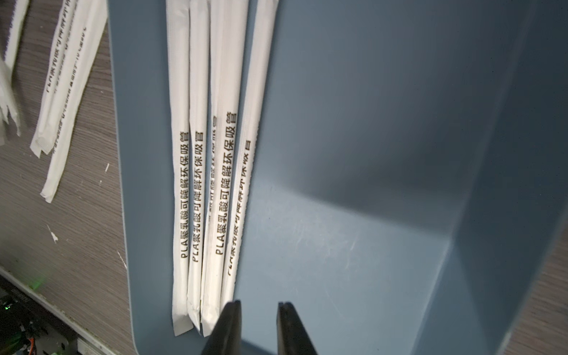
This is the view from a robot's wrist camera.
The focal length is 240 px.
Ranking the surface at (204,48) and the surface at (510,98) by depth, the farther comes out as the surface at (204,48).
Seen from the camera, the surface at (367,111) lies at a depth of 4.7 inches.
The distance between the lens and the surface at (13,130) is 8.8 inches.
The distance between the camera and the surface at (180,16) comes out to 4.9 inches.
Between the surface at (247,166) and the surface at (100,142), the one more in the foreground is the surface at (247,166).
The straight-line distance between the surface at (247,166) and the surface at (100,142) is 5.6 inches.
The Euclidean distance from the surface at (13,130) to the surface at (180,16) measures 9.6 inches.
